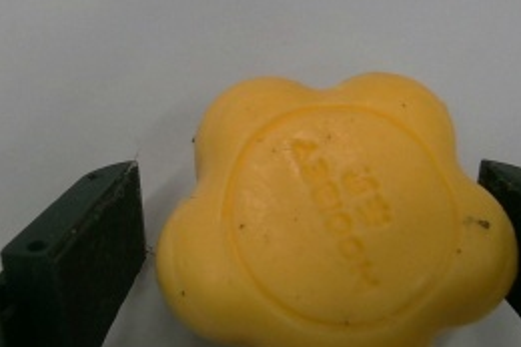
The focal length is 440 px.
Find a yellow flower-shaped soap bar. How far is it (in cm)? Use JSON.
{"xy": [333, 229], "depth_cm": 7.1}
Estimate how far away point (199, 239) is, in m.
0.072
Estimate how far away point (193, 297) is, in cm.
7.1
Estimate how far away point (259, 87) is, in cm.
8.5
